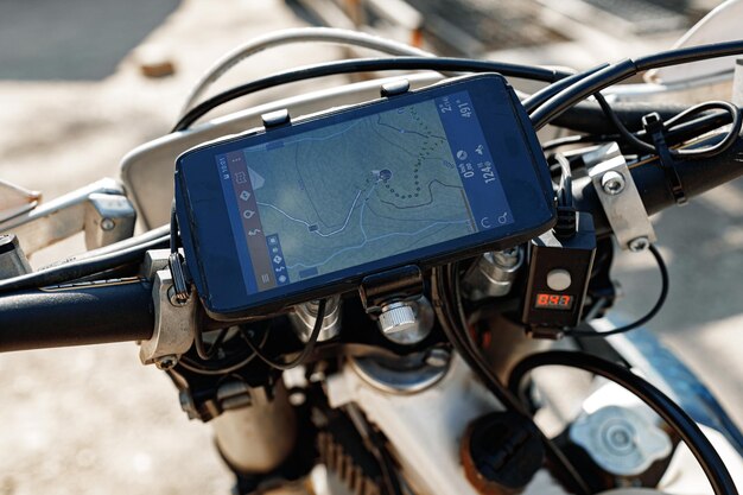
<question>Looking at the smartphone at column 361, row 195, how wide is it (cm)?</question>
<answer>7.0 cm</answer>
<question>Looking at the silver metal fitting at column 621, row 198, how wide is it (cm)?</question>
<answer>1.8 cm</answer>
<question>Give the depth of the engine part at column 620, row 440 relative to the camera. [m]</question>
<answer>0.611 m</answer>
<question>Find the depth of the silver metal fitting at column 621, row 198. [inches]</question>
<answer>19.7 in</answer>
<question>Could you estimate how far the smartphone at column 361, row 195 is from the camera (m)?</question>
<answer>0.472 m</answer>
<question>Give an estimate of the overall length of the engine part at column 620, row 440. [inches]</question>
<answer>2.2 in</answer>
